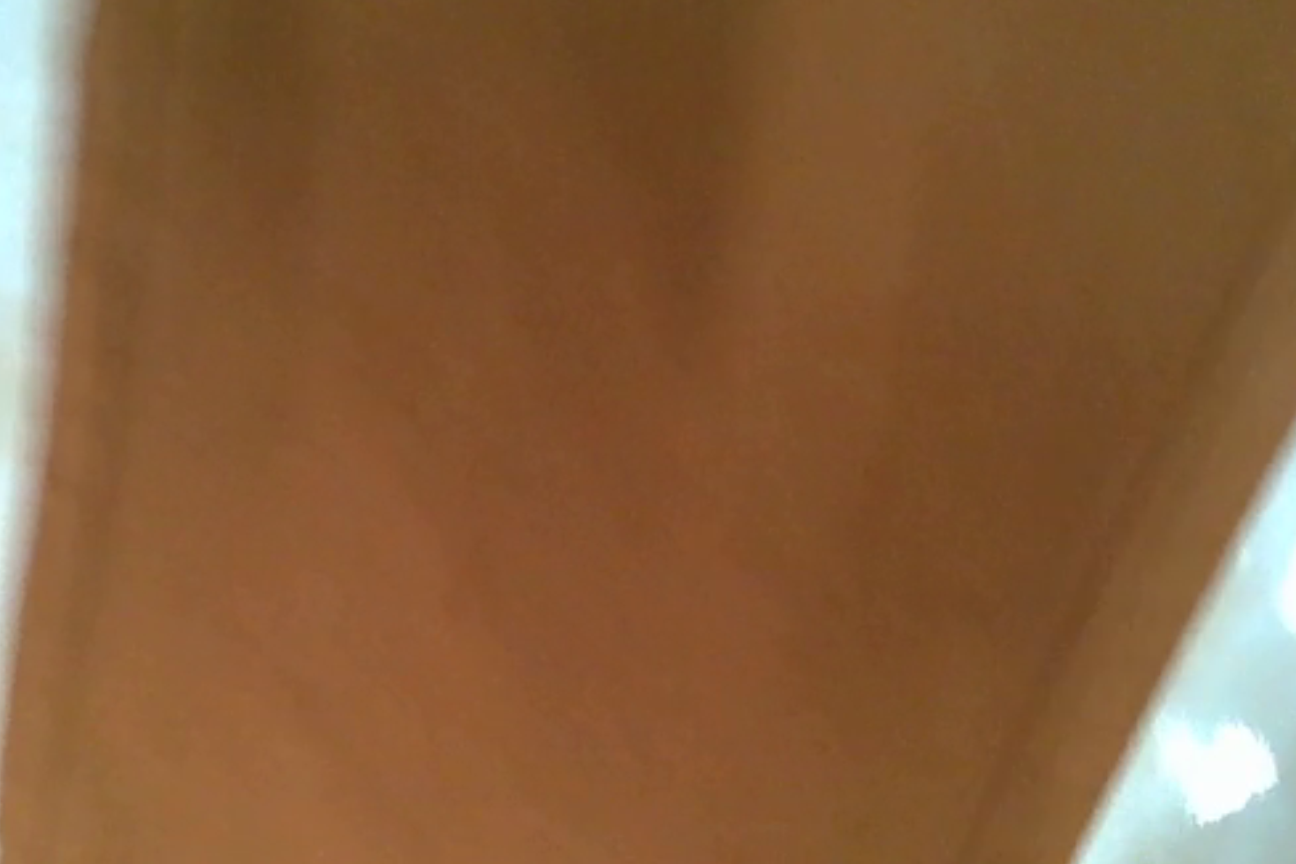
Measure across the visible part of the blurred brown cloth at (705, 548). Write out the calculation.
True span ~ 19.7 cm
Edges: (33, 548), (1223, 548)
Span in the image = 1223 - 33 = 1190 px
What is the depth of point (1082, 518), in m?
0.13
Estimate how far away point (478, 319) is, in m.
0.15
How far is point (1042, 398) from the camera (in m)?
0.13
